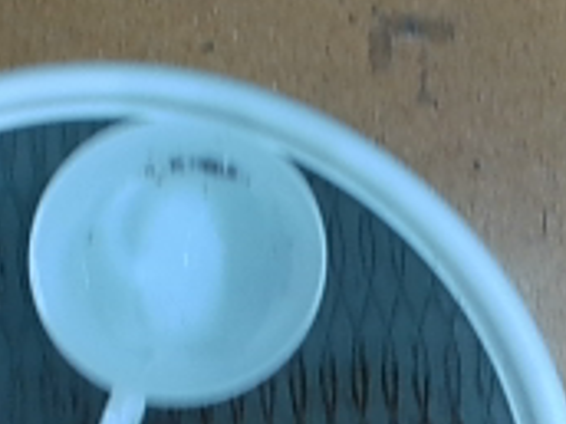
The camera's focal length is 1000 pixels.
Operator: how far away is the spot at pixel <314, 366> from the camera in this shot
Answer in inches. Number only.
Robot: 12.8
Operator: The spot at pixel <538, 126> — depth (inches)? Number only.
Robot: 20.5
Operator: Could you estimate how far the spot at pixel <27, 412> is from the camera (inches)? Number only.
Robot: 12.5
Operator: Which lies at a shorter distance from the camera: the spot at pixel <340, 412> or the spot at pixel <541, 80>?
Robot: spot at pixel <340, 412>
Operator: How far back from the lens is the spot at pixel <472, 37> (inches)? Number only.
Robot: 20.7
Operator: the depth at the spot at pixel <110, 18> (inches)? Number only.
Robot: 20.2
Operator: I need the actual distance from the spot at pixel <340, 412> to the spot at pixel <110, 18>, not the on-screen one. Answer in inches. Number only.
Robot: 10.7
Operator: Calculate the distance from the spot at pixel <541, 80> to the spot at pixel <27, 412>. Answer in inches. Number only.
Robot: 12.8
